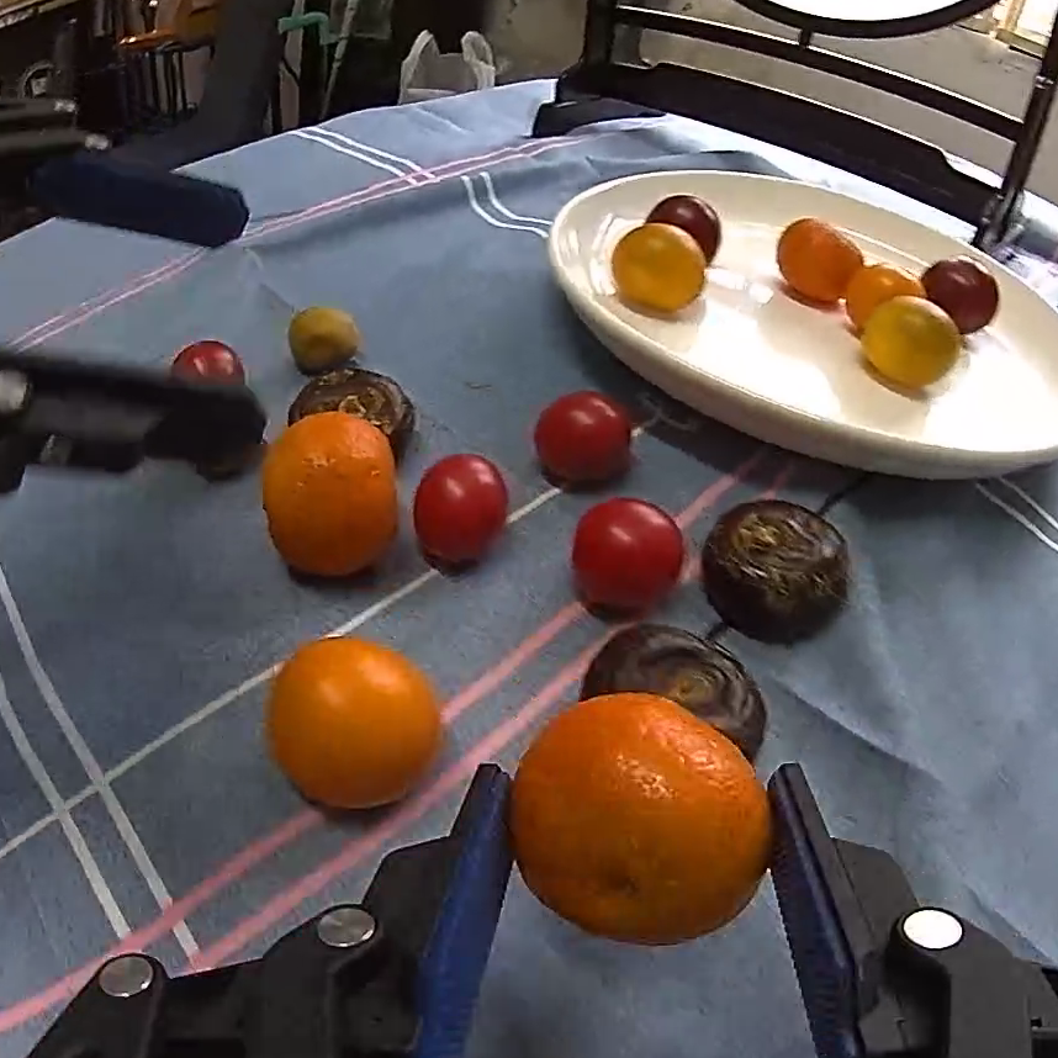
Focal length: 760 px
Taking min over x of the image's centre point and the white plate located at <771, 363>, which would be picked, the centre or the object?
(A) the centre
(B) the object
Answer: (A)
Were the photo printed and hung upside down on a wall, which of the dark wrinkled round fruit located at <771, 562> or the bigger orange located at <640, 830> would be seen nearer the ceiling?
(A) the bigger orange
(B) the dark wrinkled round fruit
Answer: (A)
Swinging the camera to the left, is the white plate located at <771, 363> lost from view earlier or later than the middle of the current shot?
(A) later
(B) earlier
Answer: (B)
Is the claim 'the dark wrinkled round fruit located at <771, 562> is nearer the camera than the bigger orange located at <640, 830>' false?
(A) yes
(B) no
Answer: (A)
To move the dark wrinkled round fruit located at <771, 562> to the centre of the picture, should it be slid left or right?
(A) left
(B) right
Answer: (A)
